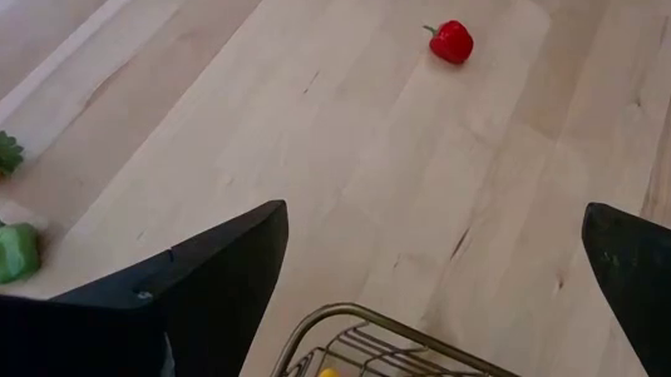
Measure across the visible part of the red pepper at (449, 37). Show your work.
True size ~ 3.7 cm
Edges: (445, 22), (457, 64)
Size in the image = sqrt((457 - 445)**2 + (64 - 22)**2) = 44 px
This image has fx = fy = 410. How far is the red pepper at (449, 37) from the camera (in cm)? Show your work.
Depth = focal length * true size / size in the image = 410 * 3.7 / 44 = 34.5 cm
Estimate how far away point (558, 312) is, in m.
0.310
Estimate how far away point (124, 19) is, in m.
0.310
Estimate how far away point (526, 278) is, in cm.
31.3
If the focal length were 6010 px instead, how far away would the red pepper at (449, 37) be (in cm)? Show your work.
Depth = focal length * true size / size in the image = 6010 * 3.7 / 44 = 505.4 cm
